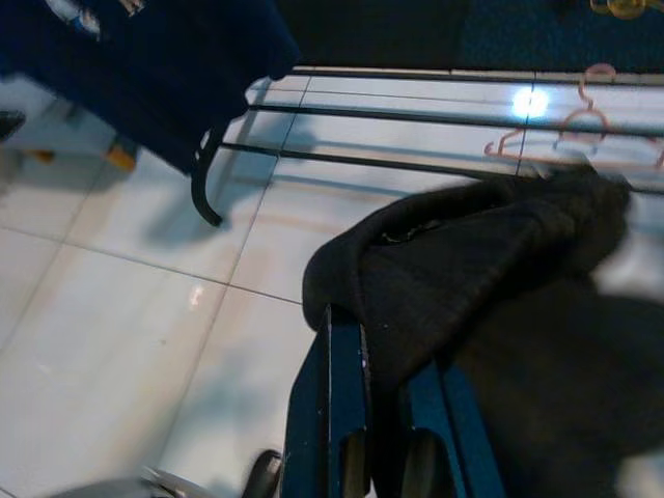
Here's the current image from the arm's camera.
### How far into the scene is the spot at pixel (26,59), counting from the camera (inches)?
20.9 inches

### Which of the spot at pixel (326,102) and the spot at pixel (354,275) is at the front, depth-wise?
the spot at pixel (354,275)

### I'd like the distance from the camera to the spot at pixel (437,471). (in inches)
2.6 inches

